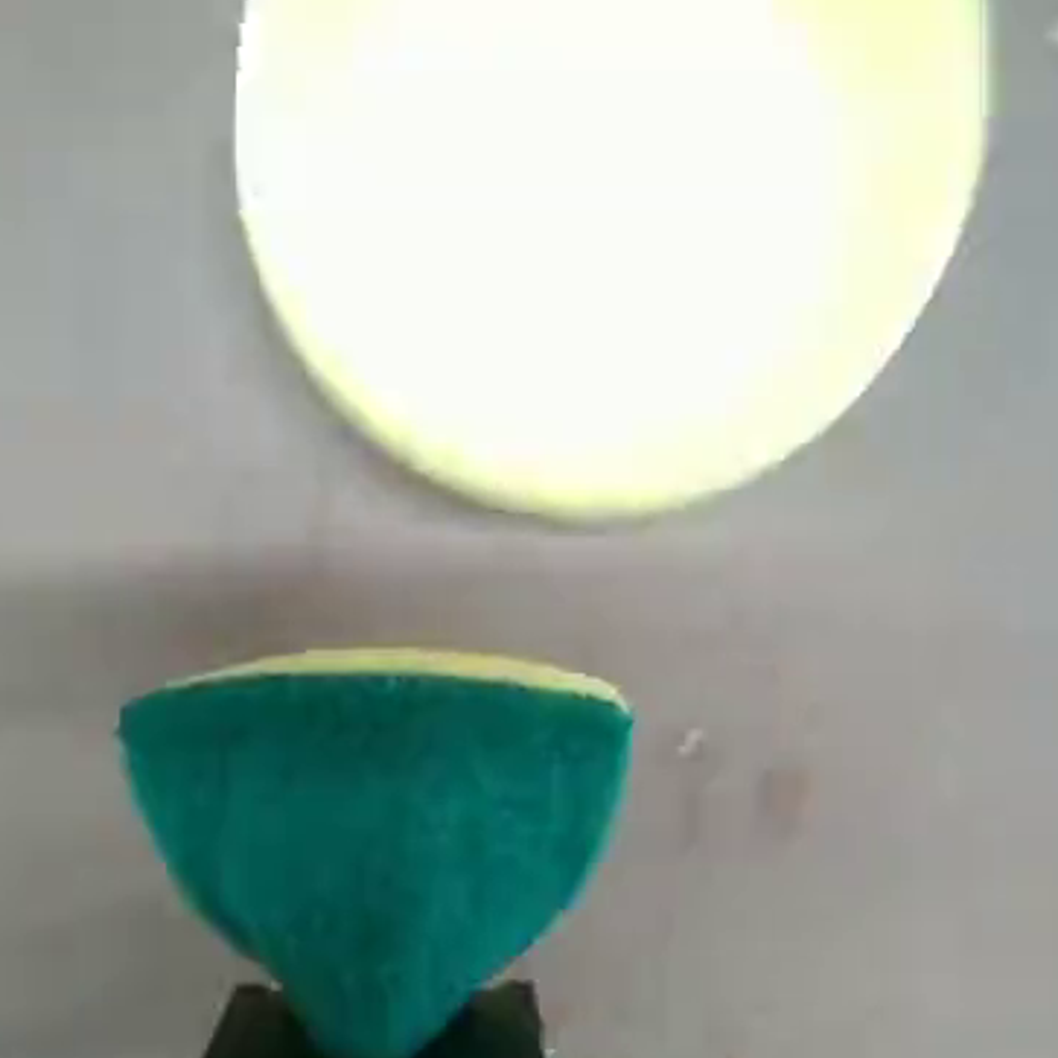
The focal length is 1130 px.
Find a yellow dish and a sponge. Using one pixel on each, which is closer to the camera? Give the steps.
Yellow dish: at (657, 310), depth: about 21.4 cm
Sponge: at (377, 814), depth: about 12.7 cm
Depths: 12.7 < 21.4
Closer to the camera: sponge
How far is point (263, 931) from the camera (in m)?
0.13
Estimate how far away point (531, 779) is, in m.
0.13
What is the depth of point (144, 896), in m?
0.26
